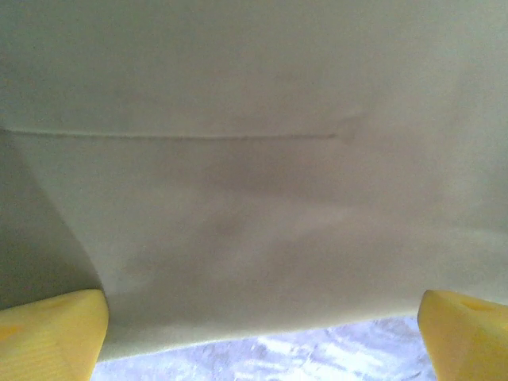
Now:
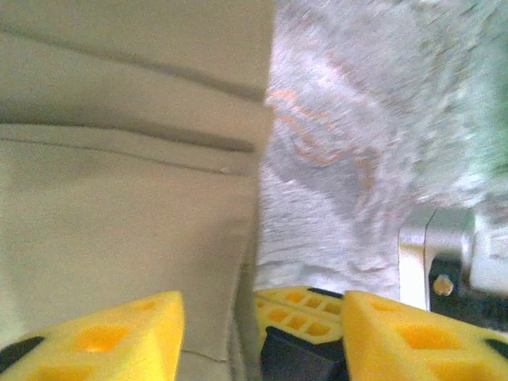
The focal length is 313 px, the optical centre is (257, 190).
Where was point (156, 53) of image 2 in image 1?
out of view
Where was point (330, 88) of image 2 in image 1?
out of view
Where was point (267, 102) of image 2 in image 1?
out of view
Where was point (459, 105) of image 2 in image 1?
out of view
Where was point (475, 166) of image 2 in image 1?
out of view
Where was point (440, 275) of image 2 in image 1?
moved
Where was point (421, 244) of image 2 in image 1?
moved
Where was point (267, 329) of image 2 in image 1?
out of view
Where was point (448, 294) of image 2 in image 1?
moved
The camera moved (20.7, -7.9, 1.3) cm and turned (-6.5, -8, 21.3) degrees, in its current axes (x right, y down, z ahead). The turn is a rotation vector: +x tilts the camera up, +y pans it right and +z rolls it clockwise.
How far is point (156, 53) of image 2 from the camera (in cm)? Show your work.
Match in image 1: out of view, so can't triangulate
Depth by eye ≈ 13.3 cm
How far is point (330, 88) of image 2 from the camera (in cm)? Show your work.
Match in image 1: out of view, so can't triangulate
Depth by eye ≈ 17.4 cm
